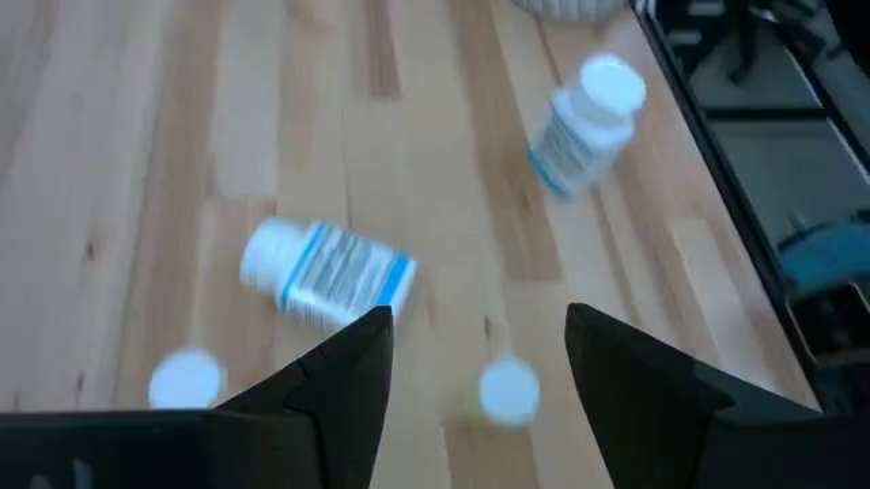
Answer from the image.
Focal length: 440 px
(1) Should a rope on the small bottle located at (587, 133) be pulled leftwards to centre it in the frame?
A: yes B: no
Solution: A
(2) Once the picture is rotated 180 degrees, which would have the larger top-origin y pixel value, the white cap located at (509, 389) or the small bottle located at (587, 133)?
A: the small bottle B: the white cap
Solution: A
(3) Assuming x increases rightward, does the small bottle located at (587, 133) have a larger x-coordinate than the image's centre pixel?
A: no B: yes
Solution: B
